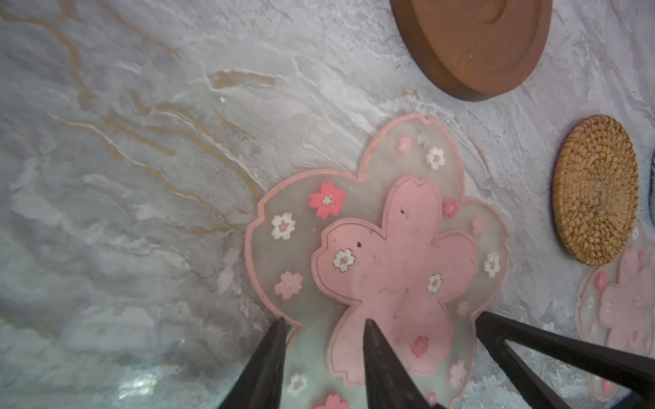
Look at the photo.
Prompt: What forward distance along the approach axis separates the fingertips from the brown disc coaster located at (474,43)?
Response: That'd be 7.8 cm.

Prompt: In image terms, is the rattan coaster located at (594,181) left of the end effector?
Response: nope

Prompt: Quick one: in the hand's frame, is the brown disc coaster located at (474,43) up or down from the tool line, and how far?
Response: You'd move 10.3 cm up.

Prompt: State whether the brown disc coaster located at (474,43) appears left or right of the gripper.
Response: Easy: right.

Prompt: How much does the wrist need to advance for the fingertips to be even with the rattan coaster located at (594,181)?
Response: Something like 9.7 cm.

